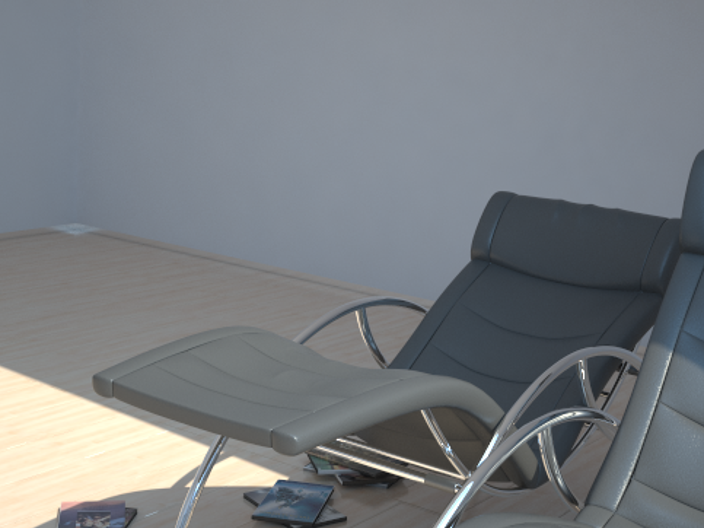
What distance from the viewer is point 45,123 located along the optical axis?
8.11m

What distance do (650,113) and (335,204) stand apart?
194cm

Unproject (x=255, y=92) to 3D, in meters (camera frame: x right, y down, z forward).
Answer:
(-0.55, -0.98, 7.39)

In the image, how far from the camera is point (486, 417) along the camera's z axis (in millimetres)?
3237

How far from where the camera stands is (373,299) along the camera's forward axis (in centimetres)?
405

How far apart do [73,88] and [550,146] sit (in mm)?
3398

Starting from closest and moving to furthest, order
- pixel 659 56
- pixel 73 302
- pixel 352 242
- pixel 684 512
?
pixel 684 512 < pixel 659 56 < pixel 73 302 < pixel 352 242

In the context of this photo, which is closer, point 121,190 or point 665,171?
point 665,171

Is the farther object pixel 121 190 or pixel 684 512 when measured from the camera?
pixel 121 190

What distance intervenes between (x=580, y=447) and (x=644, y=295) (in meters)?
0.57

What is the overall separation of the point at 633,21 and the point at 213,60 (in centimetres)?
267

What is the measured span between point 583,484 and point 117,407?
1.78m

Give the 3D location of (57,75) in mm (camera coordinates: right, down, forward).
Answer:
(-1837, -1182, 8109)

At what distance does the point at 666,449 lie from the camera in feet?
10.2

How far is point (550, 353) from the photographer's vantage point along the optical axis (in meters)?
3.97

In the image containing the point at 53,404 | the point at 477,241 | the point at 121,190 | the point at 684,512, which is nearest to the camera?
the point at 684,512

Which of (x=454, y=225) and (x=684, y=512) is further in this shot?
(x=454, y=225)

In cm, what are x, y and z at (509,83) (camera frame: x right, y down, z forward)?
(78, -90, 638)

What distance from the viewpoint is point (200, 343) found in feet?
10.8

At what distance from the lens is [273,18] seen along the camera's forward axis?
724 centimetres

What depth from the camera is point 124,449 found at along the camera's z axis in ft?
14.9

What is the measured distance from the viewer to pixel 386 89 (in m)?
6.83

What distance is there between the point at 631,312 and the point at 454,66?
2.85m
